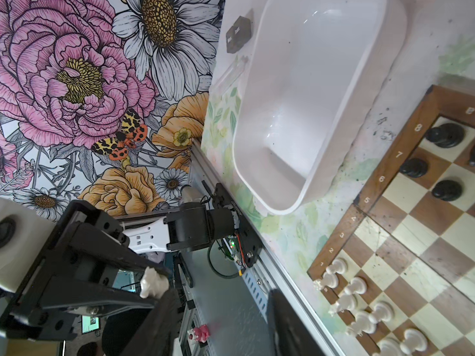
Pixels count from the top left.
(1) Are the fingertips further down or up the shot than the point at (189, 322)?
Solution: The fingertips are further up in the shot.
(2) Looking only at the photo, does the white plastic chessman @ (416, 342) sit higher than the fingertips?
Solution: No.
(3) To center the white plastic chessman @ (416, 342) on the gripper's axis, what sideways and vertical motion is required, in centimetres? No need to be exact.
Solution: The sideways and vertical offset from the gripper's axis to the white plastic chessman @ (416, 342) is 17 cm right and 12 cm down.
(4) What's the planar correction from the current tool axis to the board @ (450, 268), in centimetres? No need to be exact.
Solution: To line the gripper up with the board @ (450, 268) in its own frame, it should move 19 cm right and 5 cm down.
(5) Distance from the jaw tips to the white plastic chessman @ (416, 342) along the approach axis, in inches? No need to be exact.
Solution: Measured along the approach axis, the fingertips are short of the white plastic chessman @ (416, 342) by 2 in.
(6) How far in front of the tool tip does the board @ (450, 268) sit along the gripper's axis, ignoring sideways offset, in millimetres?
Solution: In the pointing direction, the distance still to close between the jaws and the board @ (450, 268) is 61 mm.
